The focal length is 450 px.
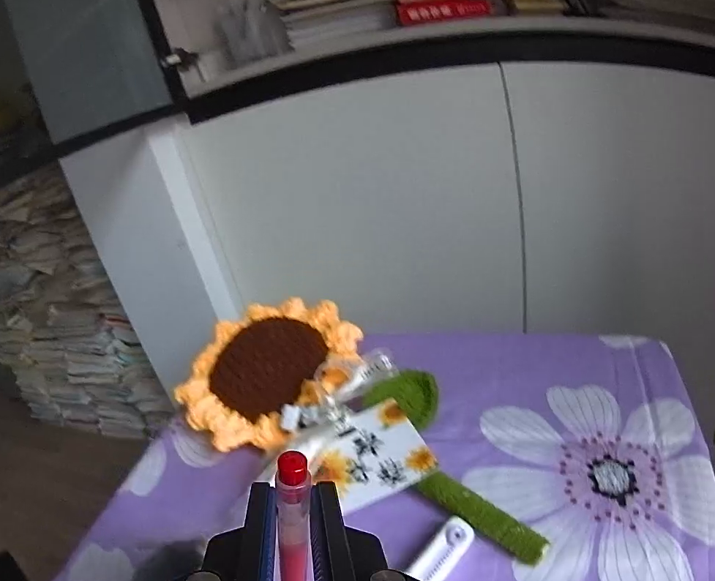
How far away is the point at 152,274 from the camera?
0.78 metres

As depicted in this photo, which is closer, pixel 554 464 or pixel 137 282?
pixel 554 464

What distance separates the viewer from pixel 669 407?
0.36 metres

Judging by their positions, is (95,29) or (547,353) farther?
(95,29)

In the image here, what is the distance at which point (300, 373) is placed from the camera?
42.7 centimetres

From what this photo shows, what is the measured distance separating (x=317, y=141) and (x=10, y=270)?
3.307ft

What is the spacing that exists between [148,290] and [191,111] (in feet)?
1.15

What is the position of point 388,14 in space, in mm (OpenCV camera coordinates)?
(61, -423, 593)

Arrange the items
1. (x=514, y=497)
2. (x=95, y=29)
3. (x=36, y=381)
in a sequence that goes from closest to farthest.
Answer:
(x=514, y=497), (x=95, y=29), (x=36, y=381)

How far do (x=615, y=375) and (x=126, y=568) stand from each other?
51.4cm

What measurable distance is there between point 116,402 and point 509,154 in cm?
120.0

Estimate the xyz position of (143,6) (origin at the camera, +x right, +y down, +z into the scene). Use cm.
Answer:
(-32.5, -50.3, 59.3)

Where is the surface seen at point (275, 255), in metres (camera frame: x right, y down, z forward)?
(-0.141, -0.062, 0.780)

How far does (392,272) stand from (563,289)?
0.28 meters

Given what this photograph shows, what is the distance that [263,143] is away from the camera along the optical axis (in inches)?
26.78

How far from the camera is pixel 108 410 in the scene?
3.925ft

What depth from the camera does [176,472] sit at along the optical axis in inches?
15.98

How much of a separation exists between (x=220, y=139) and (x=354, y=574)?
0.72 metres

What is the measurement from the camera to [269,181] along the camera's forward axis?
0.71m

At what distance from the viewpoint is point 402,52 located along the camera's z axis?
0.59 m

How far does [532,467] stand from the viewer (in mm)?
341

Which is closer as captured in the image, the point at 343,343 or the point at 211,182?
the point at 343,343

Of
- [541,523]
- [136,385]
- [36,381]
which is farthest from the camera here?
[36,381]
